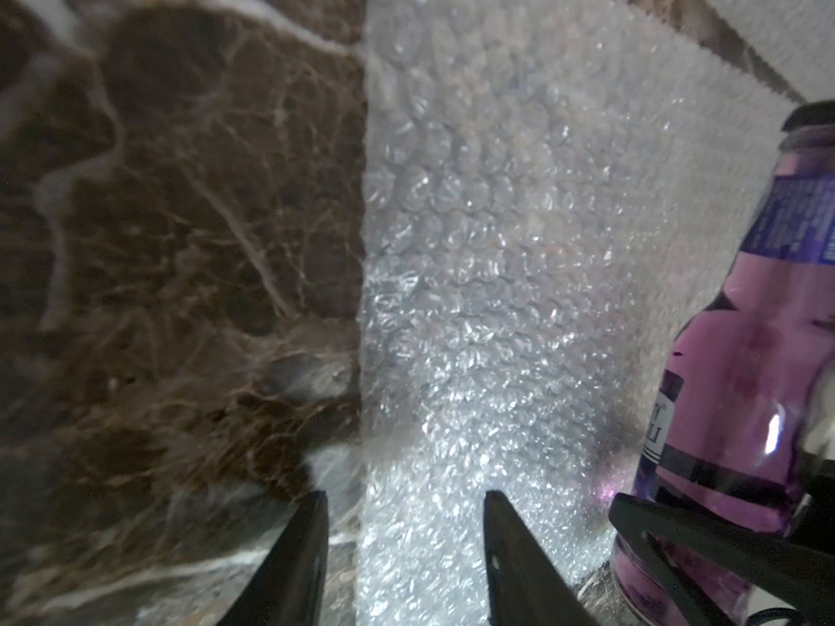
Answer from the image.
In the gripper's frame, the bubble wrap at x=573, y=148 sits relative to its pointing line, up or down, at eight centimetres up.
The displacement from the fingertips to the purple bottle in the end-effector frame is thirteen centimetres to the right, two centimetres up and five centimetres forward.
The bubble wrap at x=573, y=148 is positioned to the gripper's right.
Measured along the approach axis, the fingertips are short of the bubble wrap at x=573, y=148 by seven centimetres.
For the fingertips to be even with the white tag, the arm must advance six centimetres.
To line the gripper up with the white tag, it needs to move eleven centimetres to the right.
